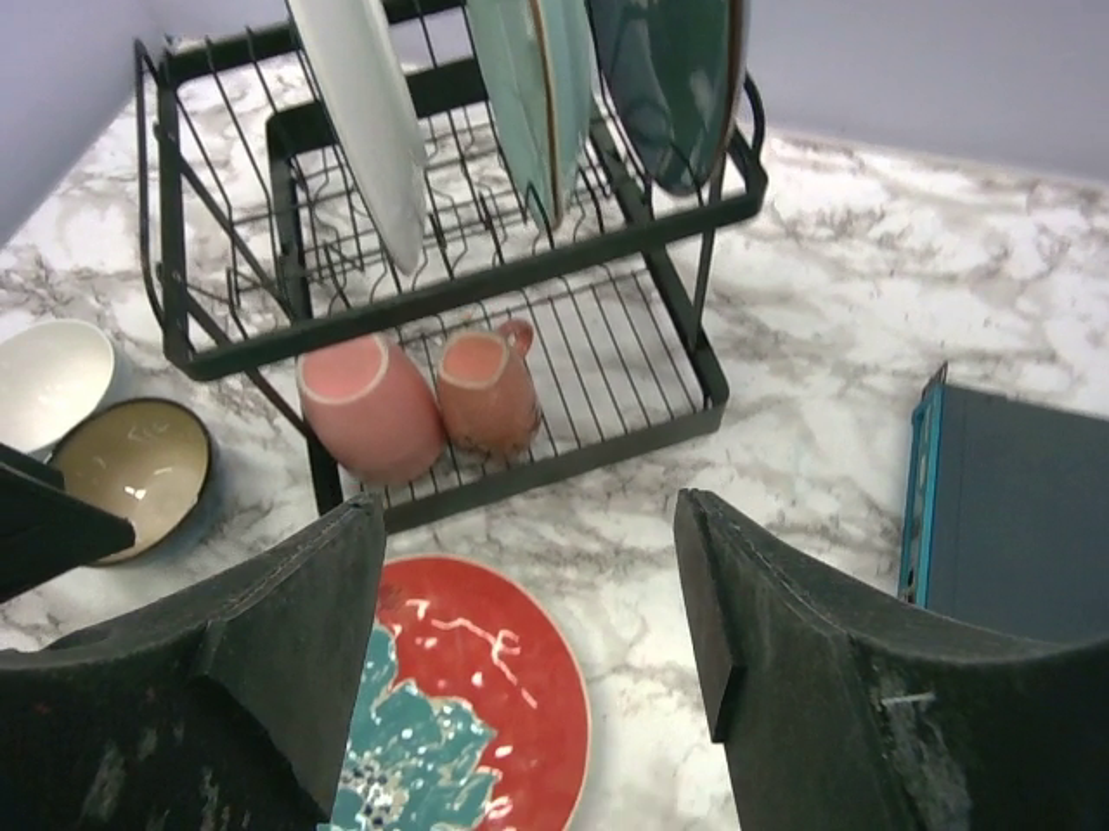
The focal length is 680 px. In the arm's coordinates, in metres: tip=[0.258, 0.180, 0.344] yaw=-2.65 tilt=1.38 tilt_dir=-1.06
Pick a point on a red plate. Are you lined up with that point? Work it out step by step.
Red plate: pixel (479, 644)
Spot straight below the gripper: (597, 700)
Offset right in the picture: about -0.075 m
Offset up in the picture: about 0.033 m
Picture right, in the arm's axes = (cos(yaw), sin(yaw)) = (cos(-2.65), sin(-2.65)) = (-0.882, -0.472)
Picture up, in the arm's axes = (-sin(yaw), cos(yaw)) = (0.472, -0.882)
Move = offset right * picture right + offset up * picture up = -0.075 * (-0.882, -0.472) + 0.033 * (0.472, -0.882) = (0.082, 0.006) m
Goal = tip + move = (0.258, 0.180) + (0.082, 0.006) = (0.340, 0.186) m
Distance to move = sqrt(0.082^2 + 0.006^2) = 0.082 m
Lined up (within 0.02 m)? 0.082 >= 0.02, so no
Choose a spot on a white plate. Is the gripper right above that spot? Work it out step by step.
White plate: pixel (343, 33)
Spot straight below the gripper: (597, 700)
Offset right in the picture: about -0.085 m
Offset up in the picture: about 0.225 m
Picture right, in the arm's axes = (cos(yaw), sin(yaw)) = (cos(-2.65), sin(-2.65)) = (-0.882, -0.472)
Picture up, in the arm's axes = (-sin(yaw), cos(yaw)) = (0.472, -0.882)
Move = offset right * picture right + offset up * picture up = -0.085 * (-0.882, -0.472) + 0.225 * (0.472, -0.882) = (0.181, -0.158) m
Goal = tip + move = (0.258, 0.180) + (0.181, -0.158) = (0.439, 0.022) m
Distance to move = sqrt(0.181^2 + (-0.158)^2) = 0.240 m
Lined up (within 0.02 m)? 0.240 >= 0.02, so no
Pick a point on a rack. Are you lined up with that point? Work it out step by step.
Rack: pixel (283, 276)
Spot straight below the gripper: (597, 700)
Offset right in the picture: about -0.229 m
Offset up in the picture: about 0.301 m
Picture right, in the arm's axes = (cos(yaw), sin(yaw)) = (cos(-2.65), sin(-2.65)) = (-0.882, -0.472)
Picture up, in the arm's axes = (-sin(yaw), cos(yaw)) = (0.472, -0.882)
Move = offset right * picture right + offset up * picture up = -0.229 * (-0.882, -0.472) + 0.301 * (0.472, -0.882) = (0.344, -0.157) m
Goal = tip + move = (0.258, 0.180) + (0.344, -0.157) = (0.602, 0.023) m
Distance to move = sqrt(0.344^2 + (-0.157)^2) = 0.378 m
Lined up (within 0.02 m)? 0.378 >= 0.02, so no
